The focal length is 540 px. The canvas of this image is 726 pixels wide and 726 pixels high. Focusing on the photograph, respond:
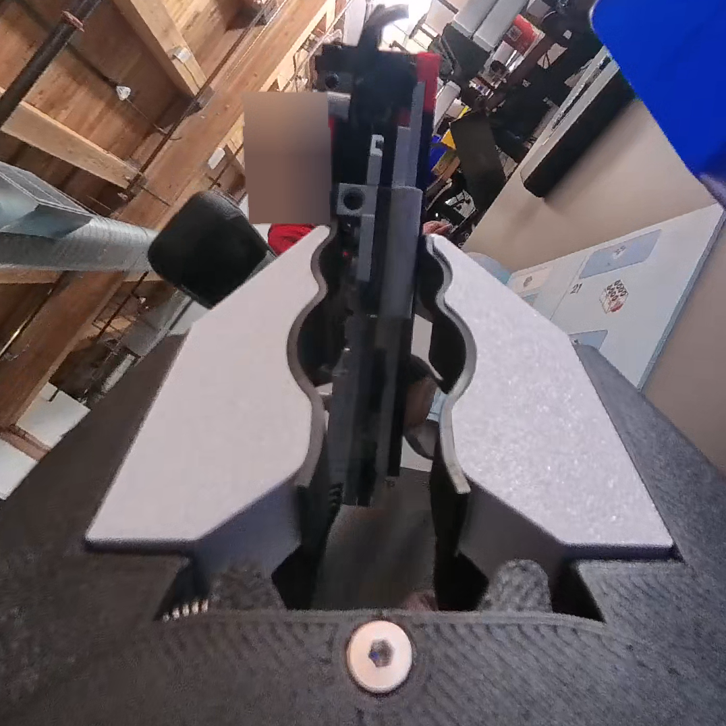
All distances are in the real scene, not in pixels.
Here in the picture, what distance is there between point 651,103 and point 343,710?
159 millimetres

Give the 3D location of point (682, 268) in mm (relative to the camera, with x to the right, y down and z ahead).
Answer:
(132, -40, 214)

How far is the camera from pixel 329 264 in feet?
0.41

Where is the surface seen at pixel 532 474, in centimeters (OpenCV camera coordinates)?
(2.3, 1.4, 7.5)

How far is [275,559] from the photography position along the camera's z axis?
79 mm

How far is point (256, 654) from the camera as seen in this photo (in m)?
0.06

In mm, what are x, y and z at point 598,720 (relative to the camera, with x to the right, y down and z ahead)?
(21, 30, 51)

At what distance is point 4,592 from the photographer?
0.06m

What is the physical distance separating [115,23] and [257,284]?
512.7 cm

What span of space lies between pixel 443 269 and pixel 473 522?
2.22 inches

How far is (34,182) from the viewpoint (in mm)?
3307

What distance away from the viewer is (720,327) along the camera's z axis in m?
0.18

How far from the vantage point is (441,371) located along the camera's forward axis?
0.11 m

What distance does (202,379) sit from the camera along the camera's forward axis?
88 millimetres

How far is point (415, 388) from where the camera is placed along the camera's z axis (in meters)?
0.23
